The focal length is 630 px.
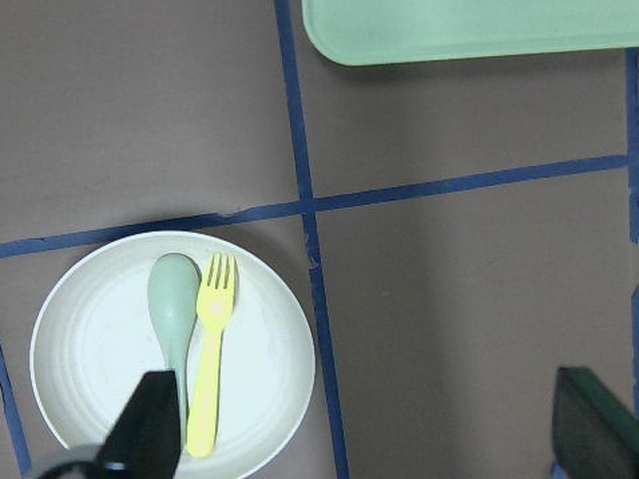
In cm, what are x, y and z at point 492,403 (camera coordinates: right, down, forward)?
(14.1, 13.3, 50.9)

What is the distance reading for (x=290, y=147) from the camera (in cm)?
47.2

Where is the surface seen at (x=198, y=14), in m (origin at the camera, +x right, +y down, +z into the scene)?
(-0.088, -0.164, 0.454)

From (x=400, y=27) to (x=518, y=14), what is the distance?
87 mm

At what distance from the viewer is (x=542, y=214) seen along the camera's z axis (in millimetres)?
482

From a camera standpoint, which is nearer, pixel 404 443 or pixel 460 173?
pixel 460 173

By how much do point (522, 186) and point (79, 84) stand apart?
13.45 inches

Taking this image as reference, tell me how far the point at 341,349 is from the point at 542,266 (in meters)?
0.171

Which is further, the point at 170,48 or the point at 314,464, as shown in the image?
the point at 314,464

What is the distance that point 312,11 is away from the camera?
453 mm

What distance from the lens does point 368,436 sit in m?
0.516

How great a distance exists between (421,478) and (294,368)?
147mm

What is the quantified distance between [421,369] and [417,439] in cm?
6.0

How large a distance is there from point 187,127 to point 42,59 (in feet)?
0.384

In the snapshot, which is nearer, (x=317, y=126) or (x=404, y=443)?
(x=317, y=126)

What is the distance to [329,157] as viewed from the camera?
47.3 centimetres

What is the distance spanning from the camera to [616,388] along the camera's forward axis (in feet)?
1.664

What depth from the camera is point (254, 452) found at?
19.47 inches

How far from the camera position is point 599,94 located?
466 millimetres

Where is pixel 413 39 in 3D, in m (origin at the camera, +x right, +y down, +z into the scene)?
(0.069, -0.147, 0.457)

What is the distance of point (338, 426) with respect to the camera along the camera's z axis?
0.514m
